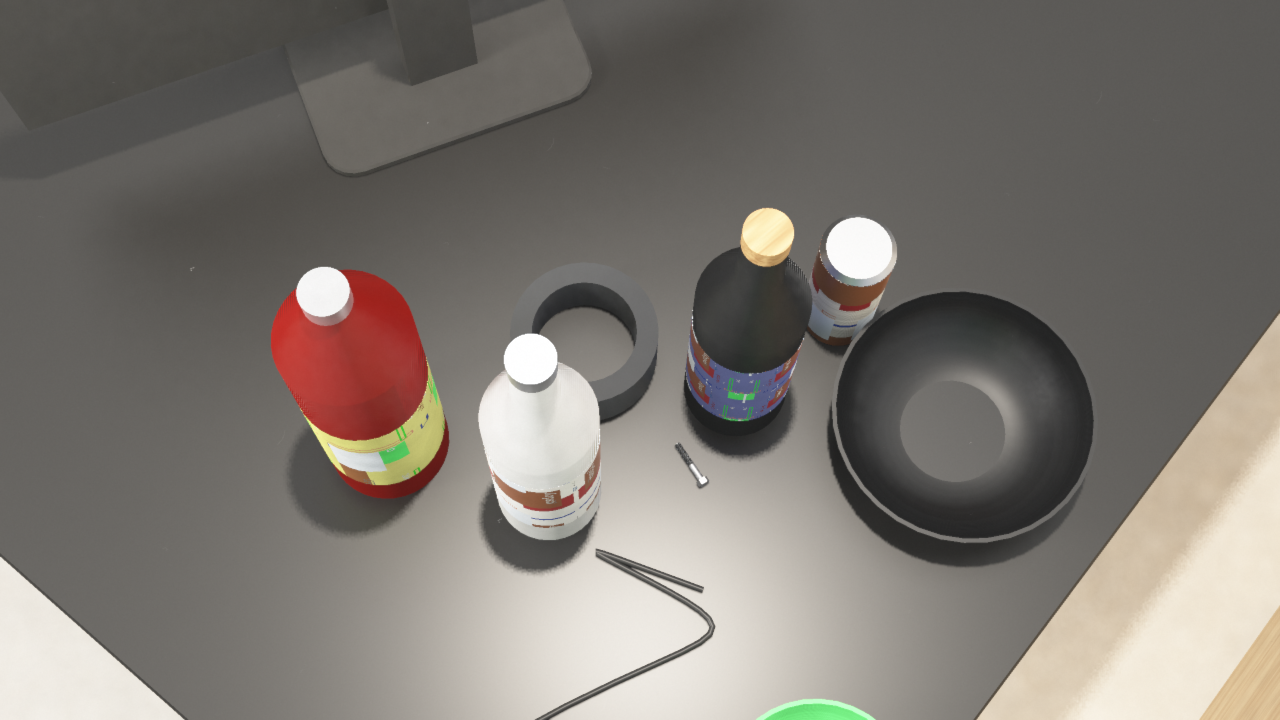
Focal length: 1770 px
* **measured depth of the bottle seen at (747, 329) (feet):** 3.6
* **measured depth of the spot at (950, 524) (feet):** 4.1
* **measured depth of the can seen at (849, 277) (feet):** 3.9
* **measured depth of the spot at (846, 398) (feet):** 4.2
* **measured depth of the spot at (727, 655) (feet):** 4.1
